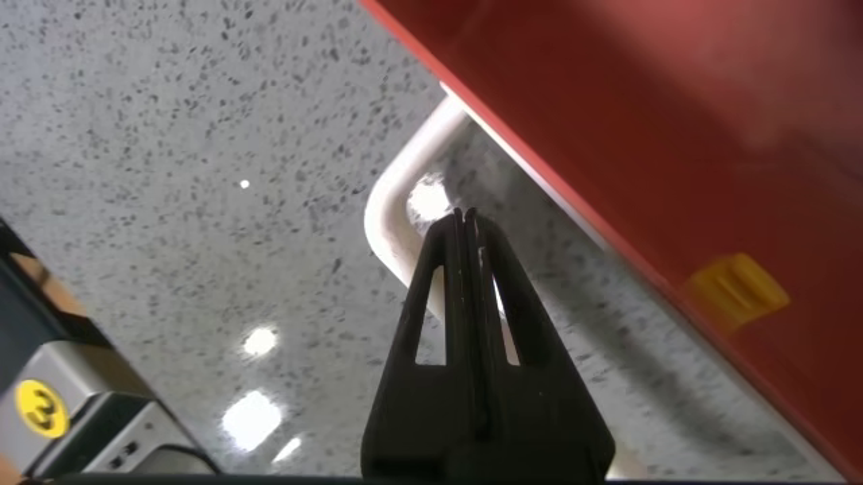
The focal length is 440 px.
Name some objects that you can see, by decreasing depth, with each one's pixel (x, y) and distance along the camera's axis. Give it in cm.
1. yellow block: [735, 287], 13.3 cm
2. red box: [689, 134], 12.7 cm

